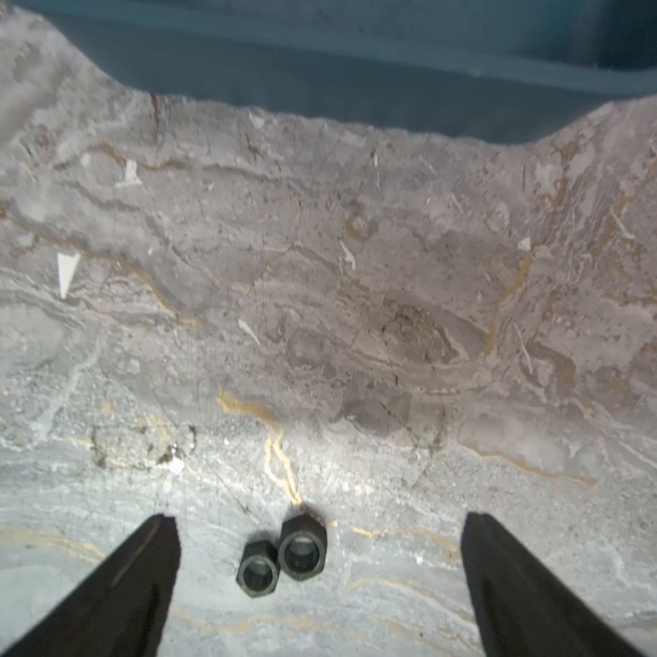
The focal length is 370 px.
What's the spacing between the jaw tips and the black hexagonal nut at pixel column 302, row 539? In centimetres, please. Answer in a sentence.

The distance from the fingertips to the black hexagonal nut at pixel column 302, row 539 is 8.2cm.

